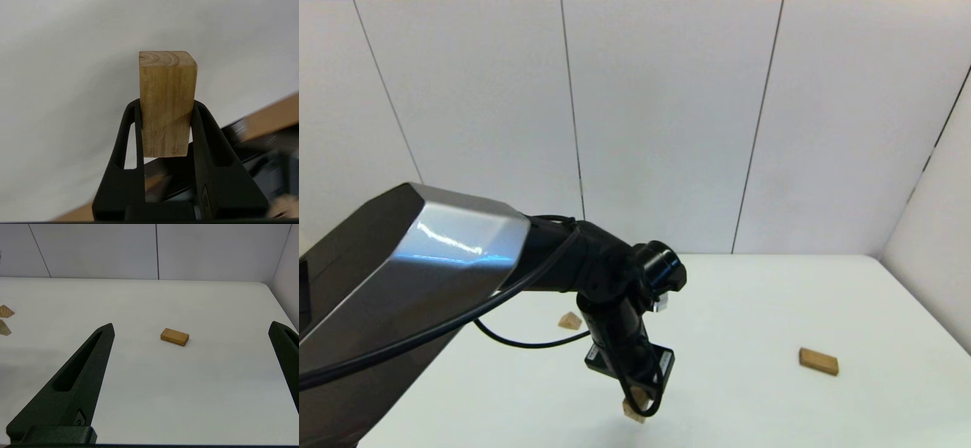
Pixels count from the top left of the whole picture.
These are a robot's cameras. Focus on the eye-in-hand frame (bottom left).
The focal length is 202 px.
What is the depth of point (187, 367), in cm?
39.6
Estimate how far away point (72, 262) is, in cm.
68.6
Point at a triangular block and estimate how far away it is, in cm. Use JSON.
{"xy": [3, 311], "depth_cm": 53.9}
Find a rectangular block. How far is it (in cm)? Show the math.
Pixel: (175, 337)
Endpoints: (161, 333), (188, 340)
Apparent size = √((188 - 161)² + (340 - 333)²) = 28 px
Real size ≈ 6.2 cm
Depth = focal length × real size / apparent size = 202 × 6.2 / 28 = 44.7 cm
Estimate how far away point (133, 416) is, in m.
0.318
